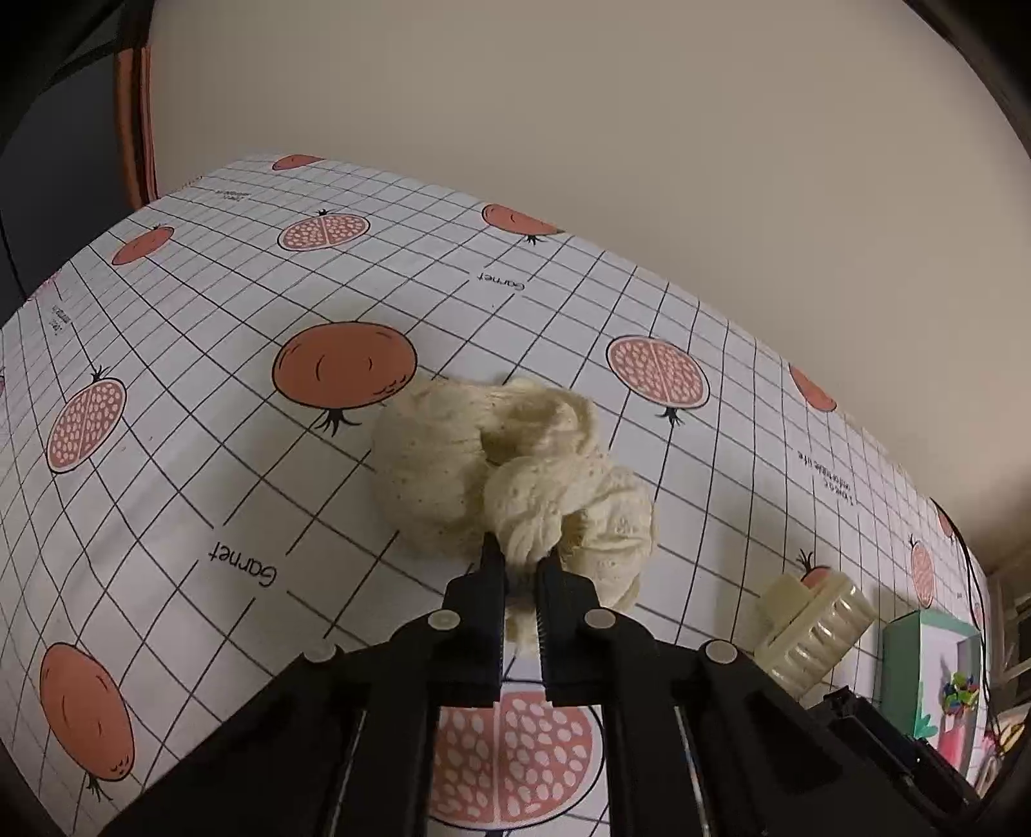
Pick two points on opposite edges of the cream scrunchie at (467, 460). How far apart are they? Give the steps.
Real size ≈ 6.4 cm
Edge pixels: (459, 555), (595, 417)
Size in pixels = √((595 - 459)² + (555 - 417)²) = 194 px
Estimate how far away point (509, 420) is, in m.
0.13
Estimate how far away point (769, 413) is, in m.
0.23
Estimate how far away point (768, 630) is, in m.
0.14
